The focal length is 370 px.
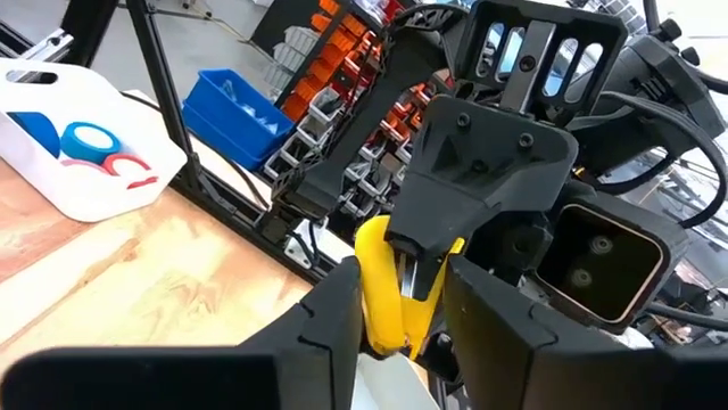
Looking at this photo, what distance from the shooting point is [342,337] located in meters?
0.065

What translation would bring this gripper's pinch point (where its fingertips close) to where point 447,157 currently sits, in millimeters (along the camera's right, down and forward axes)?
(21, -38, 34)

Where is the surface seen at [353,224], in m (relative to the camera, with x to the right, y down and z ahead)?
(-0.080, 0.108, 2.358)

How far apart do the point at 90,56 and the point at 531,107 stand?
23.08 inches

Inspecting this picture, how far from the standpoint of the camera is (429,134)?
14.7 cm

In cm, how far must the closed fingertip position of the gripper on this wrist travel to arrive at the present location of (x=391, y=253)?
0.6

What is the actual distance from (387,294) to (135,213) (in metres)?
0.481

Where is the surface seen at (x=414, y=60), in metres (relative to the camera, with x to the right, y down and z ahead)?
(0.062, -0.188, 0.470)

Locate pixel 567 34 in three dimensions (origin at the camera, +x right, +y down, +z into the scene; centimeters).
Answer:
(7.7, -6.6, 14.0)

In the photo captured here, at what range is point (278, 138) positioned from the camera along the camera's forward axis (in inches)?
87.75

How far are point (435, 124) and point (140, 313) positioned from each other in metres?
0.384

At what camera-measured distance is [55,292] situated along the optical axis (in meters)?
0.348

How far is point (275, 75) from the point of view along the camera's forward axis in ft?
8.659

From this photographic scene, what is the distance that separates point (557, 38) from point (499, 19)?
0.024 meters

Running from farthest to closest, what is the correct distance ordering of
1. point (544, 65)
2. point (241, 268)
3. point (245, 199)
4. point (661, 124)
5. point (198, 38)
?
point (198, 38) > point (245, 199) > point (241, 268) > point (661, 124) > point (544, 65)

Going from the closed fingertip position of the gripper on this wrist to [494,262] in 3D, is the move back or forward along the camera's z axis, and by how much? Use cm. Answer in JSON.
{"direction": "forward", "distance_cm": 6.4}

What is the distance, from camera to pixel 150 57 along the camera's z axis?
484 millimetres

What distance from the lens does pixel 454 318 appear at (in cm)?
9.1

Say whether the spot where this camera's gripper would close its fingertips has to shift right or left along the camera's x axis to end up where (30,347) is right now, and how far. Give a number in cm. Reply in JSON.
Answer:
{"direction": "left", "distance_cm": 29.1}

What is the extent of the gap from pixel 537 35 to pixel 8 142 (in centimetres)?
52.2

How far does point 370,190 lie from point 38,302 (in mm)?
1952

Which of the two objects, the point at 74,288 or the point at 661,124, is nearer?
the point at 661,124

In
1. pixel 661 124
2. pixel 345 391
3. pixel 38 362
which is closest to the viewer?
pixel 38 362

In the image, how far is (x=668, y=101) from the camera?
19.0 cm

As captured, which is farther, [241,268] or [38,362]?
[241,268]

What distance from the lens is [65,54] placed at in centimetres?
48.3
